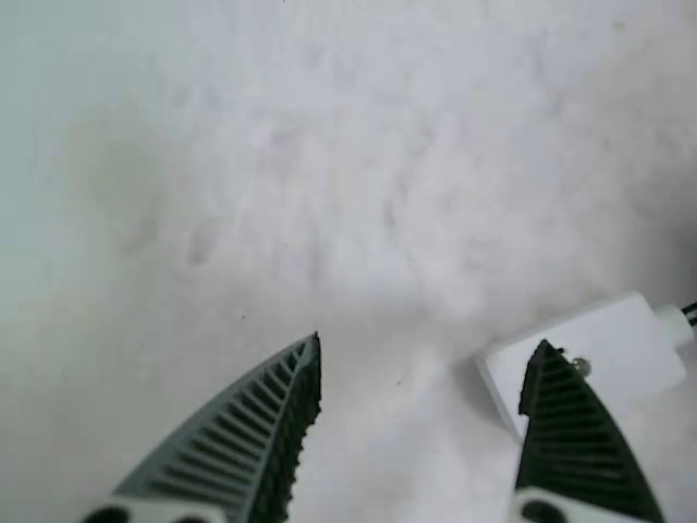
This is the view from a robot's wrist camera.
Quick check: how far is the corded white block at (610, 347) from the desk at (327, 163)? I need it in inches. 4 in
In terms of depth, which comes first from the camera: the spot at (532, 80) or the corded white block at (610, 347)? the corded white block at (610, 347)
How far off is the desk at (327, 163) from whoever took this picture? I need it in inches. 6 in
